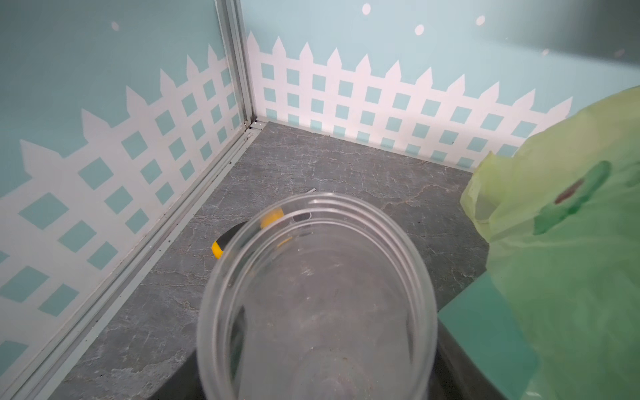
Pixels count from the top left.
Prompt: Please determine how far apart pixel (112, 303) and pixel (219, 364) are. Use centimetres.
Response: Best guess: 32 cm.

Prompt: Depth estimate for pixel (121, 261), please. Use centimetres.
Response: I'd say 34 cm.

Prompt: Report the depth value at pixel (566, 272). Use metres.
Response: Roughly 0.11 m from the viewpoint.

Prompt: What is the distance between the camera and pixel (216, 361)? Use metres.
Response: 0.07 m or so.

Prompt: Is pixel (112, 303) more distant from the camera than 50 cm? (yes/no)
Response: no

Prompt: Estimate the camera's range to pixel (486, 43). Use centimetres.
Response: Maybe 37 cm.

